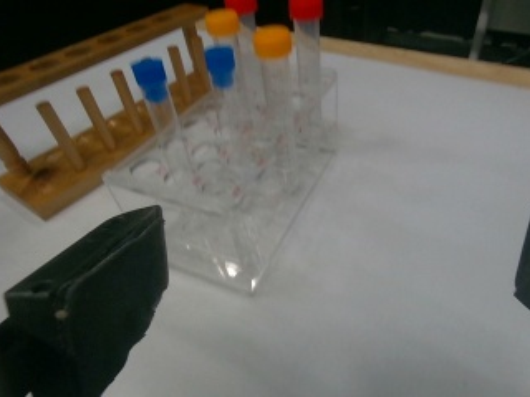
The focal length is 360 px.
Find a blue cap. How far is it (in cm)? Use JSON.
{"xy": [221, 62], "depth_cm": 19.1}
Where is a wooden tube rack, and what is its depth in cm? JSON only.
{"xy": [47, 181], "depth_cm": 28.6}
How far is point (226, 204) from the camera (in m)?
0.171
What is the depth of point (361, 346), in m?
0.188
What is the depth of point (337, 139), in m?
0.328
